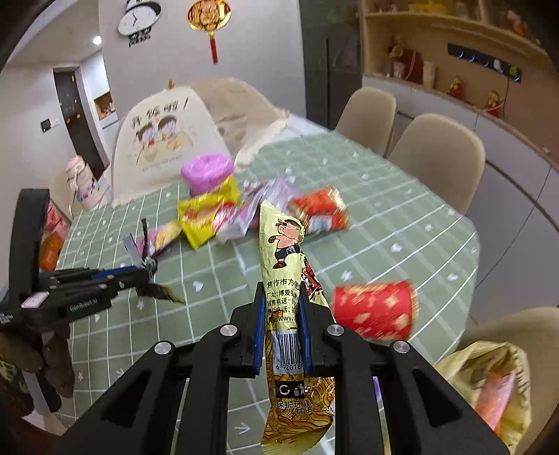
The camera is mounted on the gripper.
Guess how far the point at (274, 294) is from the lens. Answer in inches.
around 3.8in
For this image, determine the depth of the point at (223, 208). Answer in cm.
around 34.6cm
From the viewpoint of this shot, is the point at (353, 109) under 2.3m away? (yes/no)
yes
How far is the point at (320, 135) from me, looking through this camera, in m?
around 0.636m
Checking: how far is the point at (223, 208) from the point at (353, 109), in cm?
around 111.7cm
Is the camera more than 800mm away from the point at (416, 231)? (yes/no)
no
